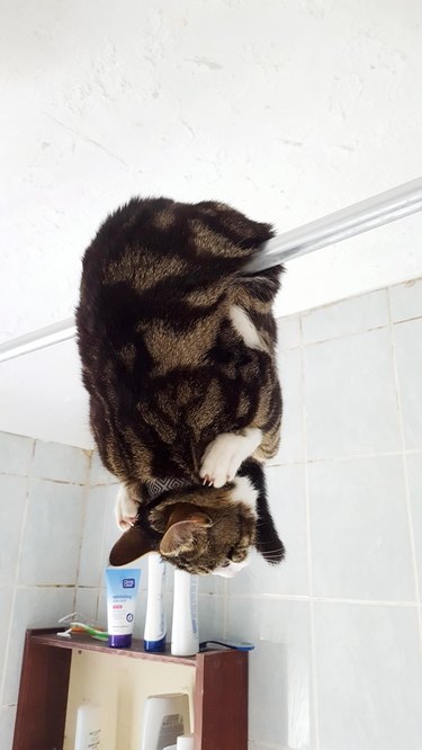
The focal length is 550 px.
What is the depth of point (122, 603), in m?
1.319
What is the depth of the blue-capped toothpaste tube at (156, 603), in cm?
122.9
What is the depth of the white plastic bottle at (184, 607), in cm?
113.9
